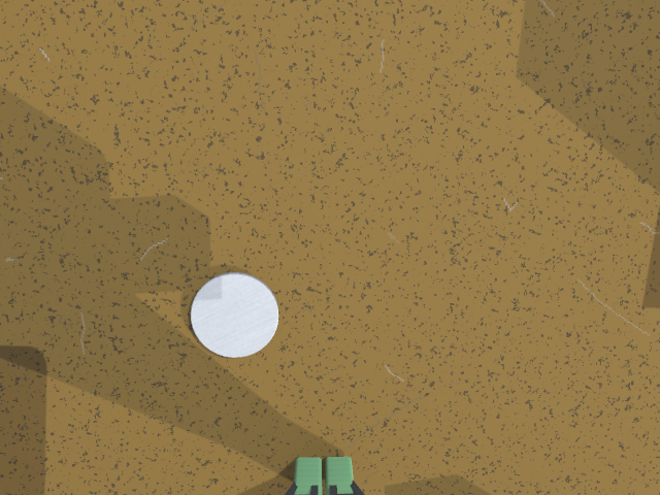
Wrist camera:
How far apart, point to point, are the coin near (234, 315) and the spot at pixel (432, 487) in cm? Leave out the unit.
Answer:
6.8
Of the spot at pixel (645, 320) and the spot at pixel (7, 35), which lies nearer to the camera?
Answer:
spot at pixel (7, 35)
Figure out whether the spot at pixel (432, 487) or the spot at pixel (364, 64) is nearer the camera.
Answer:
spot at pixel (364, 64)
Depth of the coin near (234, 315) from the viewer in cm? Leave out the unit.
Answer:
14.1
Estimate the distance between the camera and the spot at pixel (271, 89). I need it in cm. Leave out the unit.
Answer:
13.4
The spot at pixel (271, 89) from the spot at pixel (95, 416), distance in cm? Leave out the unit.
Answer:
8.8
